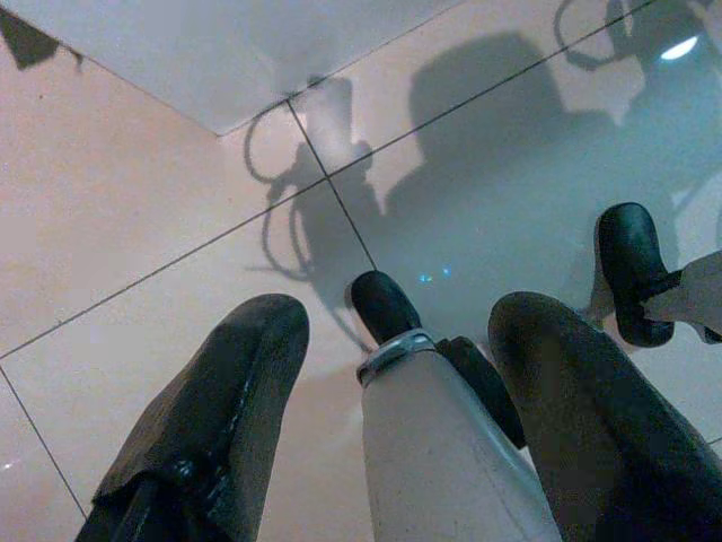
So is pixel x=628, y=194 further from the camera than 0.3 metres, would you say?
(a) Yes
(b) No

a

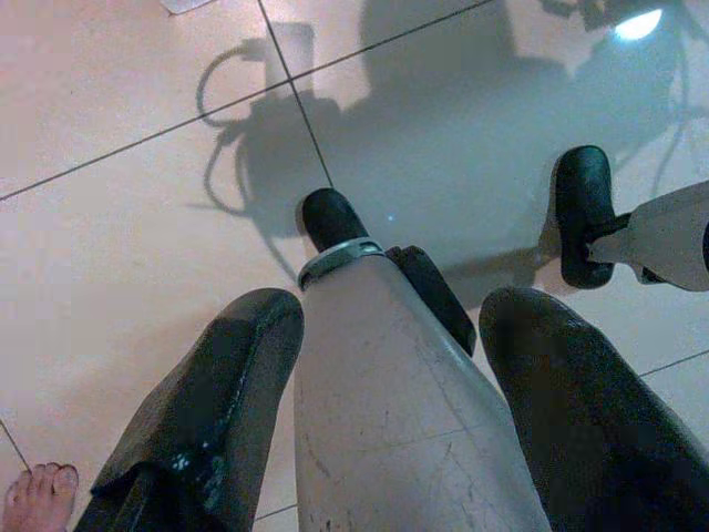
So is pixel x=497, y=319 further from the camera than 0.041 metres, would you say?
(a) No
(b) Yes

b

